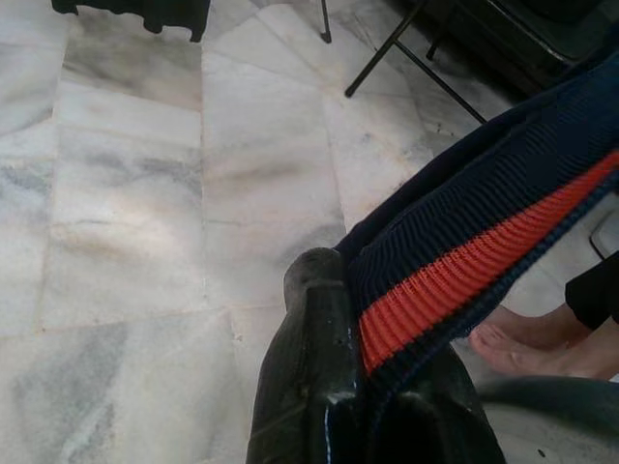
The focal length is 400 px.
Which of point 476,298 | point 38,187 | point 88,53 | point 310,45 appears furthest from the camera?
point 310,45

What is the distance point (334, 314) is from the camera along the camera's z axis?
0.061m

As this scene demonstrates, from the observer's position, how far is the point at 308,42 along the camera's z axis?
1.183 m

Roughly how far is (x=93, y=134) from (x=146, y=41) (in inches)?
12.94

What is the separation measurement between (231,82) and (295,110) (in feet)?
0.592

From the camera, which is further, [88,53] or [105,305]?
[88,53]

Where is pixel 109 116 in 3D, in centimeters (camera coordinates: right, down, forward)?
(-45.5, -26.8, 86.9)

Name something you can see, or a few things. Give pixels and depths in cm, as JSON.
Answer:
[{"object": "person", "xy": [541, 338], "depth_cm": 82.3}]

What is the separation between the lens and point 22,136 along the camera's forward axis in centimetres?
79.4

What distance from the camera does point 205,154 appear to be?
35.24 inches

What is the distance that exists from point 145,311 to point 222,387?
0.645 ft

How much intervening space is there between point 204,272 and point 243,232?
4.72 inches

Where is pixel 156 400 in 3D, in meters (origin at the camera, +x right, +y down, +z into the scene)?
(-0.266, 0.280, 0.661)

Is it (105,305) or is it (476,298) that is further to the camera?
(105,305)

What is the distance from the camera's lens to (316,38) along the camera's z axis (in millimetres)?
1205

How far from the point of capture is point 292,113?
102.9 cm

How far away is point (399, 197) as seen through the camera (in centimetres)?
8.8

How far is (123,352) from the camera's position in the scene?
26.60 inches
